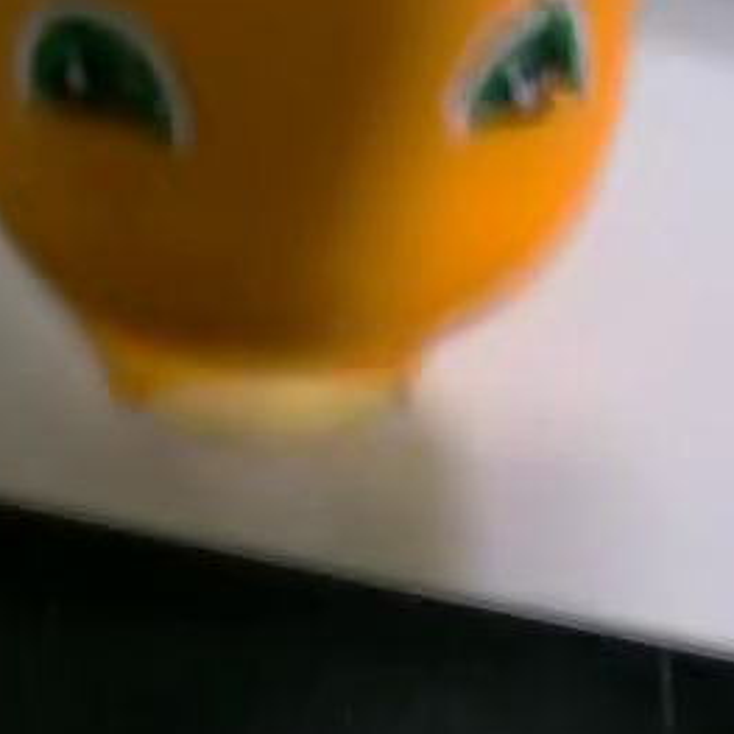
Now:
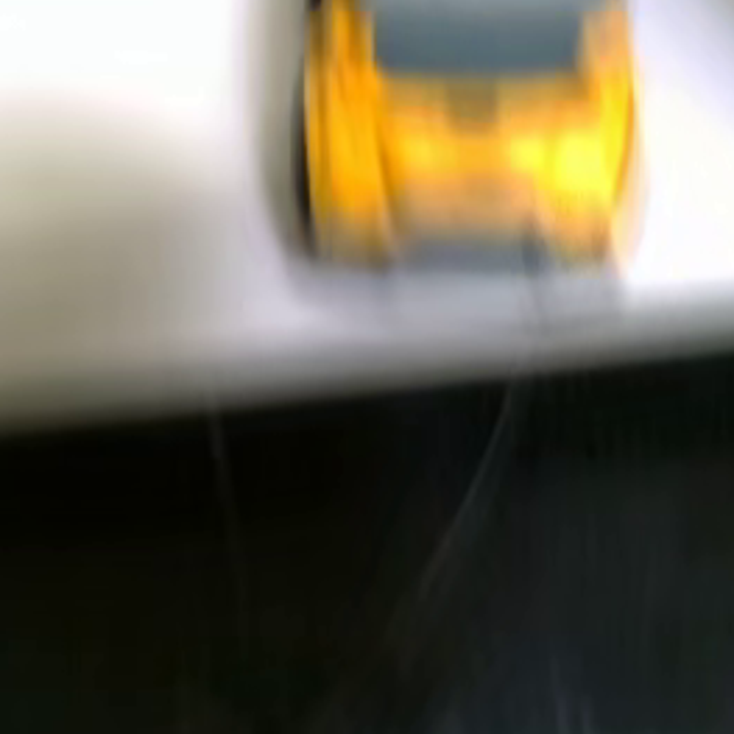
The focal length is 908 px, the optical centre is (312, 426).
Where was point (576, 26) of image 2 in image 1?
out of view
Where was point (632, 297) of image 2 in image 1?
out of view
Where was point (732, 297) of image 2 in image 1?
out of view
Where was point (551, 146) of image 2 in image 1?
out of view
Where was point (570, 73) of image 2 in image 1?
out of view
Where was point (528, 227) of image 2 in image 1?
out of view
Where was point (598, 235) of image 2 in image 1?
out of view
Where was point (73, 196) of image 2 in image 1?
out of view
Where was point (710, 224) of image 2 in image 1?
out of view
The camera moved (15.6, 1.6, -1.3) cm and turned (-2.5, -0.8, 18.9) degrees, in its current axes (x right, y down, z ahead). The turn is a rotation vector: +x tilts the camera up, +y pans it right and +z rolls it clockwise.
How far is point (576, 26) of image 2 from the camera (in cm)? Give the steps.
In image 1: out of view, so can't triangulate
Depth ≈ 14.3 cm
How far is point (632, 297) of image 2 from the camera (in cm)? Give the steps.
In image 1: out of view, so can't triangulate
Depth ≈ 18.7 cm
